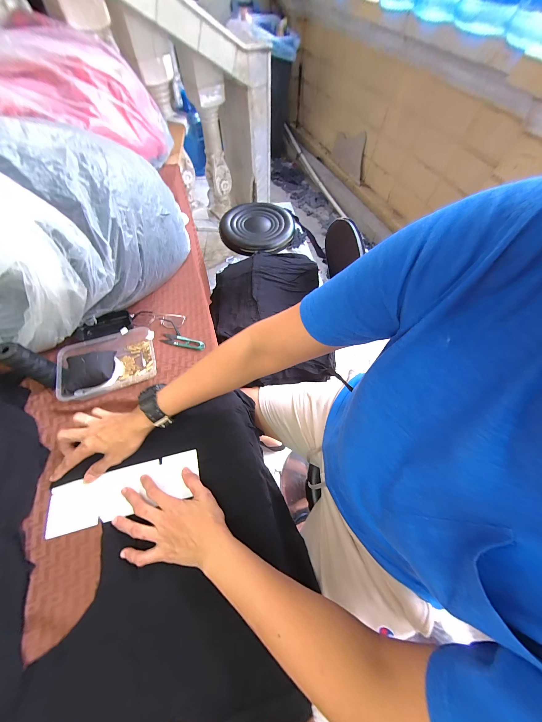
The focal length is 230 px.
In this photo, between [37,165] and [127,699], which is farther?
[37,165]

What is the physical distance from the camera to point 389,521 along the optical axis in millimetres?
280

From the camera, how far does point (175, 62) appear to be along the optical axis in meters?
1.593

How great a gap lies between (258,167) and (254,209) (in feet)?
1.411

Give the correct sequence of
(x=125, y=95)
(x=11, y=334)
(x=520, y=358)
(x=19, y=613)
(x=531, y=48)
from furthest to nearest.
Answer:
(x=531, y=48) → (x=125, y=95) → (x=11, y=334) → (x=19, y=613) → (x=520, y=358)

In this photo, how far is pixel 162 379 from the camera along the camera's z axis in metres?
0.479

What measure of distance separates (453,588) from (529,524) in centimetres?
8.3

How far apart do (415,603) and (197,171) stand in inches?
104.98

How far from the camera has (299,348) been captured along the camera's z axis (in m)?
0.306

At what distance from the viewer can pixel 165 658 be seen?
29.5 centimetres

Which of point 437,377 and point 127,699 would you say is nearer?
point 437,377

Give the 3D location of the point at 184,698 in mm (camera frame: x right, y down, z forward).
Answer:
(-102, 399, 276)

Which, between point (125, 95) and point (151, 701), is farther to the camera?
point (125, 95)

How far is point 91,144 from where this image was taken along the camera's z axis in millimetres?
419

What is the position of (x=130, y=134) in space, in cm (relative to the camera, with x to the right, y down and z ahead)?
(-39.9, -64.0, 66.2)

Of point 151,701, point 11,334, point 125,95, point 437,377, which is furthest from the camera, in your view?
point 125,95

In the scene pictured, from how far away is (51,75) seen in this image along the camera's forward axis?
1.819 feet

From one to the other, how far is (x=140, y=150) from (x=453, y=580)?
110.6 cm

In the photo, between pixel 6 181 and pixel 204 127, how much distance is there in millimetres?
1088

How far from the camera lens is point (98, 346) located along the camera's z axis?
490 mm

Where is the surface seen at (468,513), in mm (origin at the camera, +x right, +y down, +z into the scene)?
(178, 138, 212)

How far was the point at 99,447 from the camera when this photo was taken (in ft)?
1.185

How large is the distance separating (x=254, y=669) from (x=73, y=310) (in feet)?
1.927
